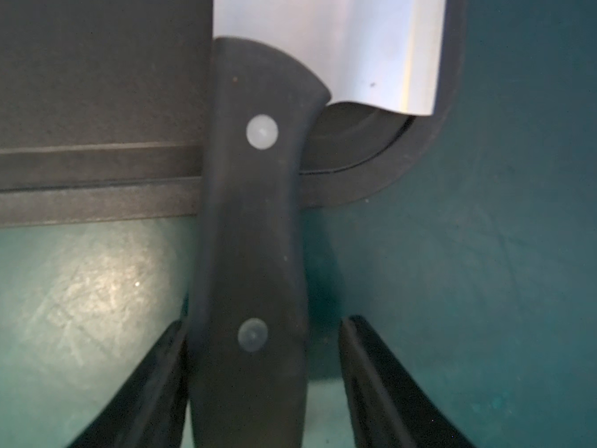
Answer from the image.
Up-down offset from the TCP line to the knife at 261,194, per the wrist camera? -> up by 5.3 cm
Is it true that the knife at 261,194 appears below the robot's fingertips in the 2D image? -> no
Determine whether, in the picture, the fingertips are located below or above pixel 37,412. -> above
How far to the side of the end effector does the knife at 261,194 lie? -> left by 0.4 cm
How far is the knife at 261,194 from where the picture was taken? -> around 7.2 cm
